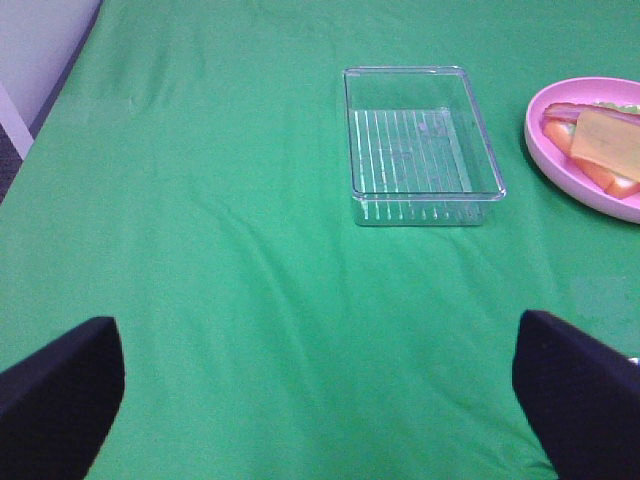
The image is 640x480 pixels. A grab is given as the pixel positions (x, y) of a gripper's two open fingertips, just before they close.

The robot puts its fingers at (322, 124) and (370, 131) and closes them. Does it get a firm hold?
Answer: Yes

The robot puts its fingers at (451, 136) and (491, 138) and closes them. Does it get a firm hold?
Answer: Yes

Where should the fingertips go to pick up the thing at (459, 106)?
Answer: [[337, 151], [360, 151]]

